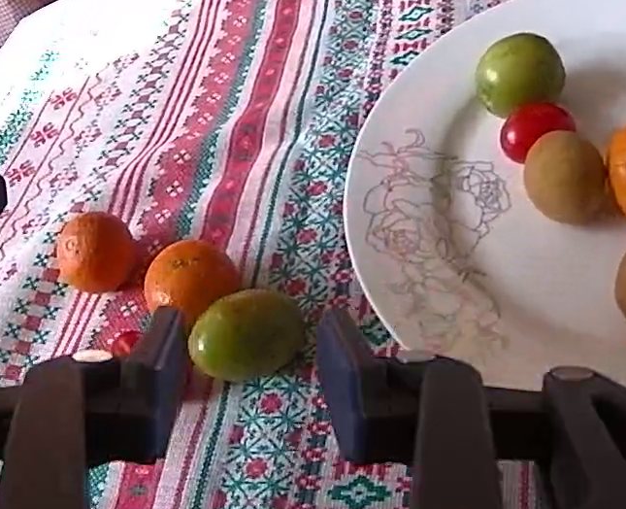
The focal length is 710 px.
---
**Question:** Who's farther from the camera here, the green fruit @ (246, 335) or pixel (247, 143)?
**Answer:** pixel (247, 143)

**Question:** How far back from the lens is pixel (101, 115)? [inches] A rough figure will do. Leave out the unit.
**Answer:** 14

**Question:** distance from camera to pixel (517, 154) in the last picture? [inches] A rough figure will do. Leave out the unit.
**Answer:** 9

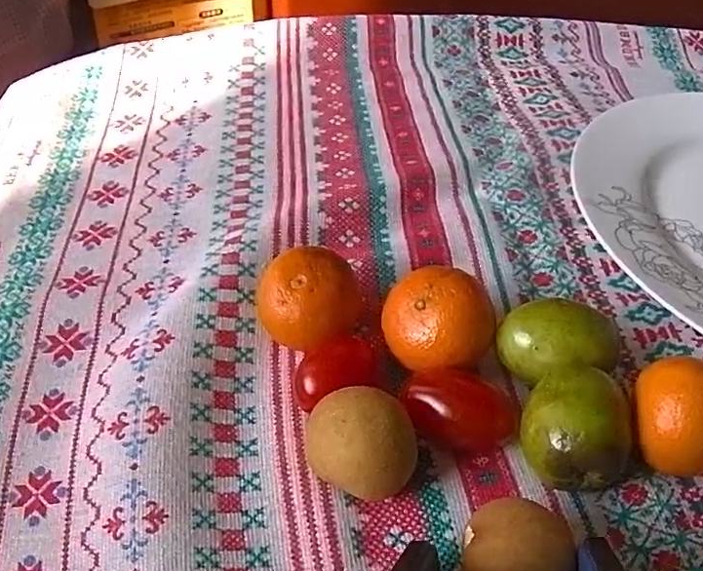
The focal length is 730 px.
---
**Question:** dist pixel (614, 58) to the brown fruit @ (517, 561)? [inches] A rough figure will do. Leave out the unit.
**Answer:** 13

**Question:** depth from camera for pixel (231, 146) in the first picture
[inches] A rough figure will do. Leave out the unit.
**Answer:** 12

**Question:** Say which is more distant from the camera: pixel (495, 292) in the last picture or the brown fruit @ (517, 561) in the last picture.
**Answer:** pixel (495, 292) in the last picture

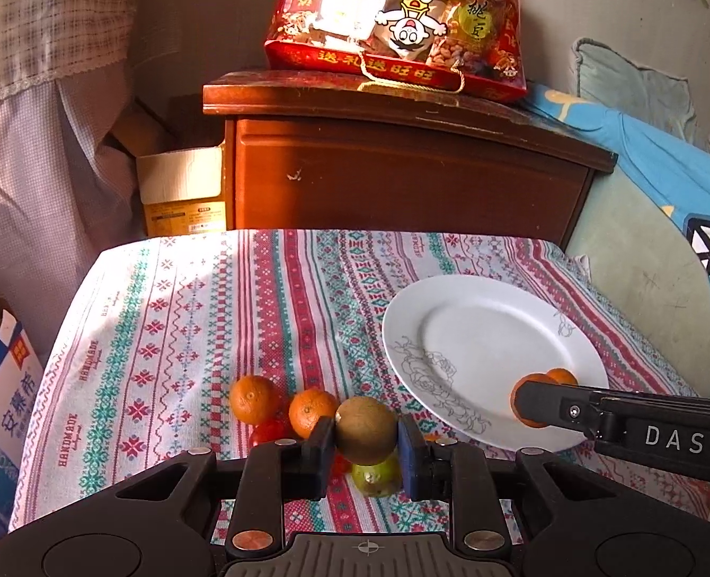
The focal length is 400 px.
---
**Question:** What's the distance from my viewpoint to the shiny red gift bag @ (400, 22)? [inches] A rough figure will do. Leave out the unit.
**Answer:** 19

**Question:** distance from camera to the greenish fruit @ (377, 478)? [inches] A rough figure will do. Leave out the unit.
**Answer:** 8

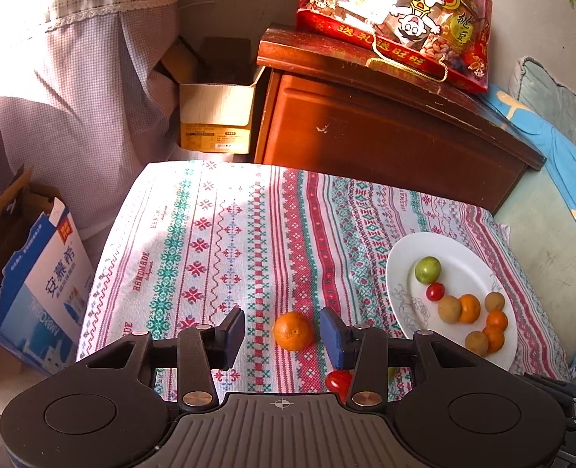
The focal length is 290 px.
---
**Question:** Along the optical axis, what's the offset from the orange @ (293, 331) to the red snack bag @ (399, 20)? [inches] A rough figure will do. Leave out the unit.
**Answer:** 7

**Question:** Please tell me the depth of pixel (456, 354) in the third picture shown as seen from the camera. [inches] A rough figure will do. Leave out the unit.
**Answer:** 12

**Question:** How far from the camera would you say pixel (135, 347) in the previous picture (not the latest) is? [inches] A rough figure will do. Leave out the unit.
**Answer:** 11

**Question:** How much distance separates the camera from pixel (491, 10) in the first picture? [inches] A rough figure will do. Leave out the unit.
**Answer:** 11

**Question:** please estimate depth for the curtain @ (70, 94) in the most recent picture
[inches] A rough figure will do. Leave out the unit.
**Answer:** 12

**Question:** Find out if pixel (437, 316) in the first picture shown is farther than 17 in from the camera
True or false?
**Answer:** False

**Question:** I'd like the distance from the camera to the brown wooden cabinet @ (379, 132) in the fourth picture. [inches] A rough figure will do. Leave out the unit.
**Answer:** 14

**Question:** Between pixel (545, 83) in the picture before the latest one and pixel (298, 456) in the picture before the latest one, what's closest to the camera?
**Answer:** pixel (298, 456) in the picture before the latest one

